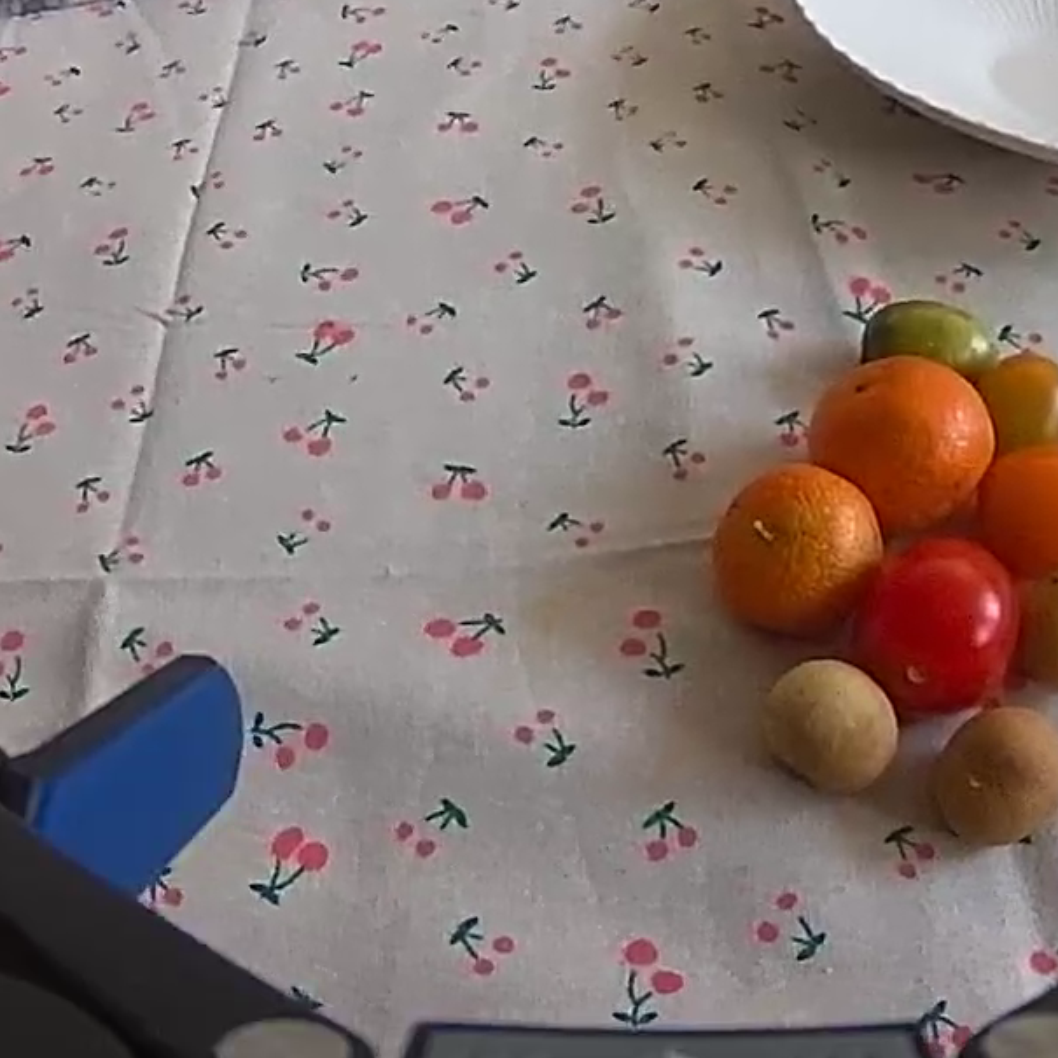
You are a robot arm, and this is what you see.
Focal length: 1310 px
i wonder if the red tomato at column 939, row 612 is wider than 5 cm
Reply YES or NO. NO
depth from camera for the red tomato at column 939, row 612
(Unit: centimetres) ~26.3 cm
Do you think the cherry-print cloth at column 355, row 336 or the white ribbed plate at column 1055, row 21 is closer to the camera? the cherry-print cloth
